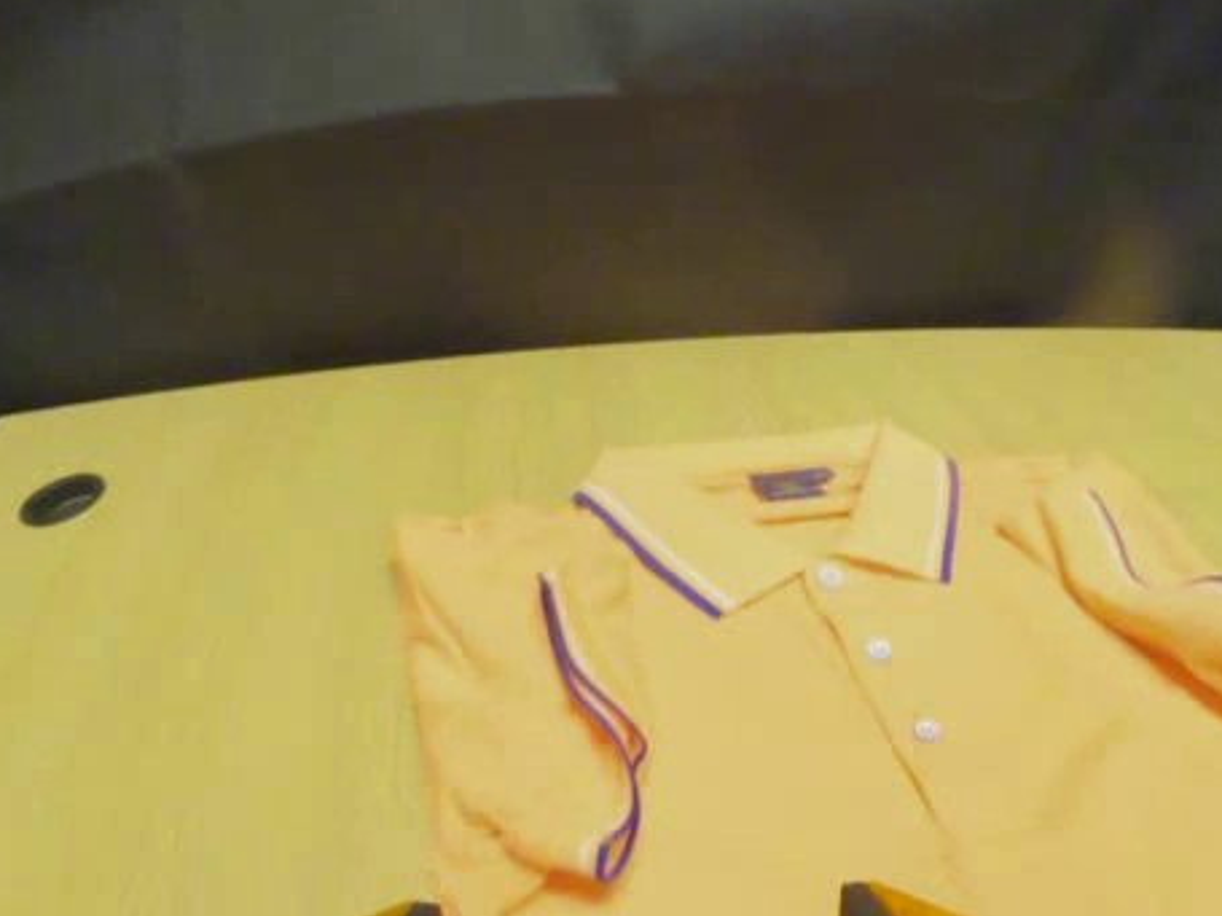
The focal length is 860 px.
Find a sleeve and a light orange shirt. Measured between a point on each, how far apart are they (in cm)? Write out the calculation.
Sleeve: pixel (519, 664), depth ~ 29.4 cm
Light orange shirt: pixel (831, 659), depth ~ 30.6 cm
Offset across the image ~ 11.2 cm
Depth offset = 30.6 - 29.4 = 1.2 cm
Distance = sqrt(offset across the image**2 + depth offset**2) = sqrt(11.2**2 + 1.2**2) = 11.3 cm
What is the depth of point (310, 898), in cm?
22.5
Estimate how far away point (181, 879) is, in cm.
22.7
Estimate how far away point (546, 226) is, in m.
0.529
